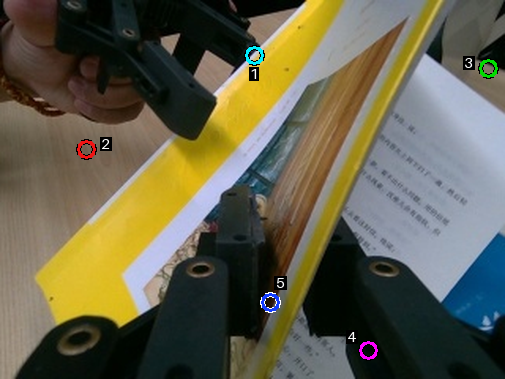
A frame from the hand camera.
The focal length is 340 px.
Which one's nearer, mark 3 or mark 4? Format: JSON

{"result": "mark 4"}

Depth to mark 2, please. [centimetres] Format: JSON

{"result_cm": 33.1}

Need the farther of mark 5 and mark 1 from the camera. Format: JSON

{"result": "mark 1"}

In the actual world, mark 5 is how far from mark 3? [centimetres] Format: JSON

{"result_cm": 50.9}

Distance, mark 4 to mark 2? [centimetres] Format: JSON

{"result_cm": 33.0}

